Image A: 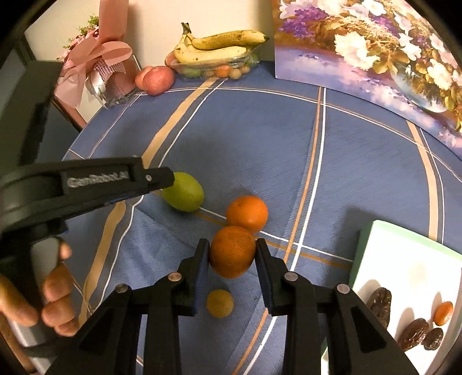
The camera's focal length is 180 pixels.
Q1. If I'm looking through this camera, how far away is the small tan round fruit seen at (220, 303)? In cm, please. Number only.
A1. 13.0

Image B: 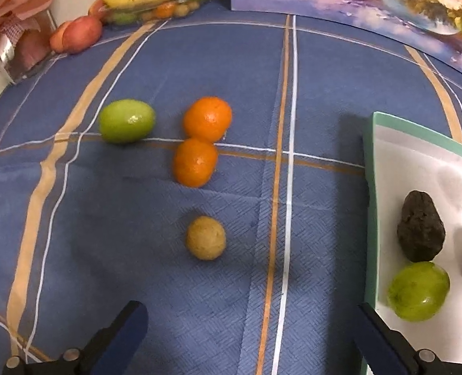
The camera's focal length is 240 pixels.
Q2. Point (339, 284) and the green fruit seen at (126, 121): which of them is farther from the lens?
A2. green fruit seen at (126, 121)

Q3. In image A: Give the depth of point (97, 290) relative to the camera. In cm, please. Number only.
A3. 16.8

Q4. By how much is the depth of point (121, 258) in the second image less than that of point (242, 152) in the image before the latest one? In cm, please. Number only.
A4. 5.7

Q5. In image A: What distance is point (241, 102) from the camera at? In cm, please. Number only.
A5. 25.6

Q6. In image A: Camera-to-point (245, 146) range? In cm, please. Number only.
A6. 21.5

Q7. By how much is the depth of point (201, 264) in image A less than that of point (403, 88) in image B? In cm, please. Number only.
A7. 12.7

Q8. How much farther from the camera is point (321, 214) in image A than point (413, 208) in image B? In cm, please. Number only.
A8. 2.9

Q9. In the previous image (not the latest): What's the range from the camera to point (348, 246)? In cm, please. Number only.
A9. 14.3

